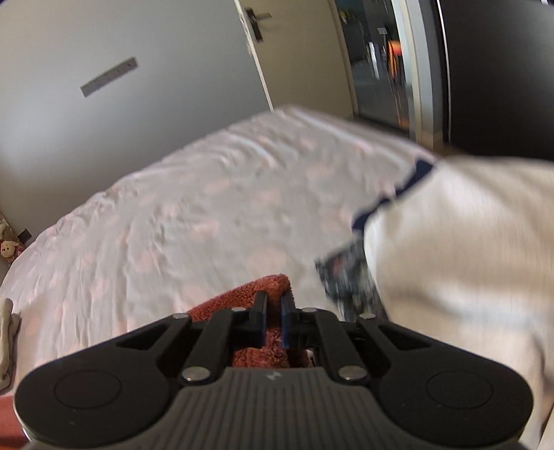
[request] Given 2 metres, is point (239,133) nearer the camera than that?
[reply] Yes
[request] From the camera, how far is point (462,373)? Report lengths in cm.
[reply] Along the camera's viewing axis, point (462,373) is 4.8 centimetres out.
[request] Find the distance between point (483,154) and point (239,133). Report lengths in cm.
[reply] A string stretched from point (483,154) to point (239,133) would measure 139.8 centimetres.
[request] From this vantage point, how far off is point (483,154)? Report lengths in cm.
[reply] From where the picture was taken, point (483,154) is about 121.3 centimetres away.
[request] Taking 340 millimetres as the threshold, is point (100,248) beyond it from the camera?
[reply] Yes
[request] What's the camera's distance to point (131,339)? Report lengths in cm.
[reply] Relative to the camera, point (131,339) sits at a depth of 6.8 centimetres.
